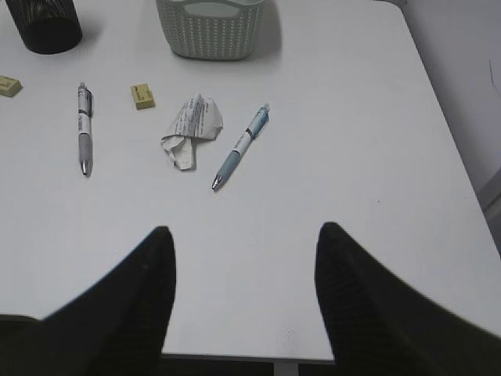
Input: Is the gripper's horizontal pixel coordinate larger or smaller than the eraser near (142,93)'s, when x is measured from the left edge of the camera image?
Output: larger
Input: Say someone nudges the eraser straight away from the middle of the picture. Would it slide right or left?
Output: left
